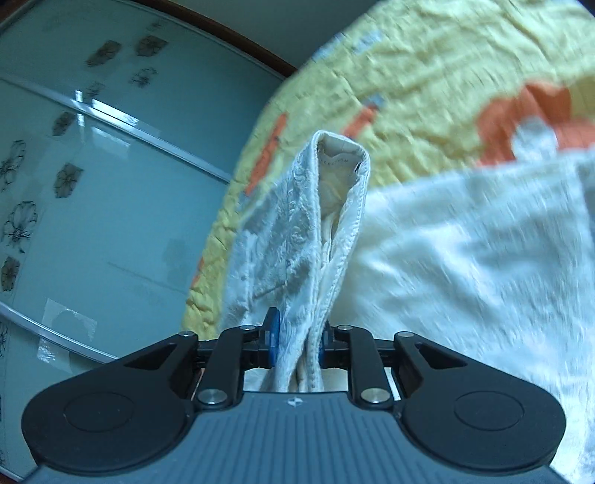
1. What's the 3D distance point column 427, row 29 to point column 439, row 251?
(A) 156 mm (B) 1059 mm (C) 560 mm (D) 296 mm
(D) 296 mm
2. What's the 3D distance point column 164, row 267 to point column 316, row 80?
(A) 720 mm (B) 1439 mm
(A) 720 mm
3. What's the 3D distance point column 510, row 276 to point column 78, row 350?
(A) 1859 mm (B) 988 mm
(B) 988 mm
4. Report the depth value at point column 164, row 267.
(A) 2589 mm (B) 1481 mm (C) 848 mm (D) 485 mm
(C) 848 mm
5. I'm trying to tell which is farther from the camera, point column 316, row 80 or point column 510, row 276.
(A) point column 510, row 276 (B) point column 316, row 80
(B) point column 316, row 80
